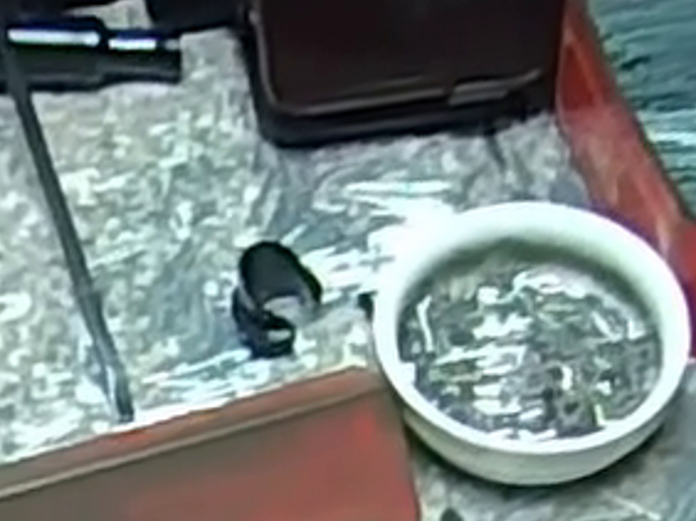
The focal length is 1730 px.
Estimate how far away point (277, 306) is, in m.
0.416
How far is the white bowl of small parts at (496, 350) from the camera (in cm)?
41.3
